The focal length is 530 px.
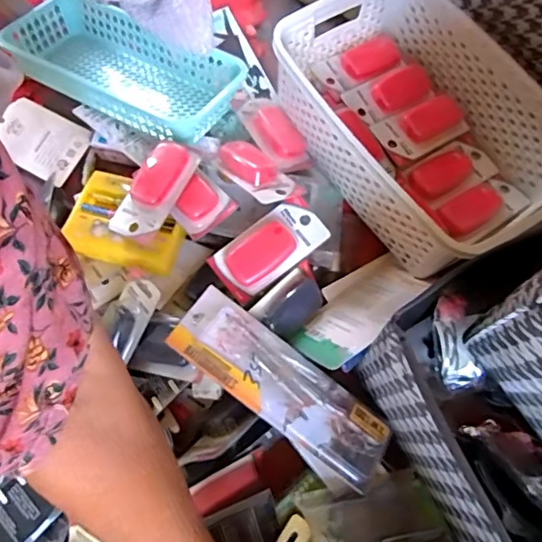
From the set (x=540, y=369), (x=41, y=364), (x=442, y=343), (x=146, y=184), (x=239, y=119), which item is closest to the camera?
(x=41, y=364)

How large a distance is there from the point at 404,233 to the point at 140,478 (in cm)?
33.0

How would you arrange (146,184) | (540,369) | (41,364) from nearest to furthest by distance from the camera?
(41,364)
(540,369)
(146,184)

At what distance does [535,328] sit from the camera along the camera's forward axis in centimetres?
25.7

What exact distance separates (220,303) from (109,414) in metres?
0.211

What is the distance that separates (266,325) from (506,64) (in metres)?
0.353

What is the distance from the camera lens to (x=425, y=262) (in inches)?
20.08

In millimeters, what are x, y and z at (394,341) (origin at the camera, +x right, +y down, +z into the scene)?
(87, 50, 383)

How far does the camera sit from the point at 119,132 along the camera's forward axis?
0.575 meters

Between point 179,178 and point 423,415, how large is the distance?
0.304 meters

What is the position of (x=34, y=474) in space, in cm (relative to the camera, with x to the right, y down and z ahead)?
(-11.7, 10.1, 26.0)

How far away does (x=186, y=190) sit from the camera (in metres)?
0.515

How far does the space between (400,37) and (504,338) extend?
0.436 m

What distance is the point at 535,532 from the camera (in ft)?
1.274

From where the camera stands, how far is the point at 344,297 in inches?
20.99

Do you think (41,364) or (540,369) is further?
(540,369)

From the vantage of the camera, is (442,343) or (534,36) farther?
(534,36)

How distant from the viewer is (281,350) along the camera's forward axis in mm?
476

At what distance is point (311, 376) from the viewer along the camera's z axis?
0.477m

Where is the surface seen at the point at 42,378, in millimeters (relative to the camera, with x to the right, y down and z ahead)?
(-101, 47, 232)

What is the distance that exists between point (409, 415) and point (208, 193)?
27.1 cm

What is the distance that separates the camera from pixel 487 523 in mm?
350

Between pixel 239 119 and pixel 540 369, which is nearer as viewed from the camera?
pixel 540 369
